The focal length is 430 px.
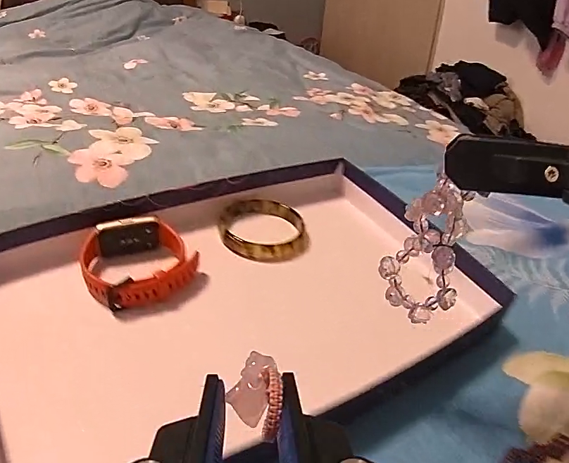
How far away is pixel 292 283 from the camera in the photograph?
271 mm

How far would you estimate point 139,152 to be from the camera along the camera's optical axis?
0.518 metres

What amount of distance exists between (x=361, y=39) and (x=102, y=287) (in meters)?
2.418

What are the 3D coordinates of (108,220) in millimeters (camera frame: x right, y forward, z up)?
(-116, 270, 9)

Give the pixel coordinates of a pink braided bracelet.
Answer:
(272,400)

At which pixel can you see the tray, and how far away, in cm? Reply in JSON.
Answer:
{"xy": [446, 347], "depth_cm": 20.6}

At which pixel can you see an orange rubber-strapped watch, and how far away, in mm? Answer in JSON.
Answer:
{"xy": [137, 266], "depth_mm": 265}

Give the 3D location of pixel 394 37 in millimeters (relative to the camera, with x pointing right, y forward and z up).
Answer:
(587, 2083, 1026)

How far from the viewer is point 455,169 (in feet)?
0.490

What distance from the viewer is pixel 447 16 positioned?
1761 mm

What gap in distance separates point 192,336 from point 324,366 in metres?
0.073

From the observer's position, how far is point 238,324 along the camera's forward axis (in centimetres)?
23.8

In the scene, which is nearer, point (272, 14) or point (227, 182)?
point (227, 182)

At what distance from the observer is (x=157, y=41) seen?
1.211 metres

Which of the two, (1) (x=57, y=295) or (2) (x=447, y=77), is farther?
(2) (x=447, y=77)

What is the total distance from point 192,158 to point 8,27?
141.1cm

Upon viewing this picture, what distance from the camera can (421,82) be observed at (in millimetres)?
1701

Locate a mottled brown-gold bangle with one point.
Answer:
[263, 239]

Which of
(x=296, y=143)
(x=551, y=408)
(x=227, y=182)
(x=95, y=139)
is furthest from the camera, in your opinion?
(x=296, y=143)

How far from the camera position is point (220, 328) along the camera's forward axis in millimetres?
233

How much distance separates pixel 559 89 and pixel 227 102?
1.345 m
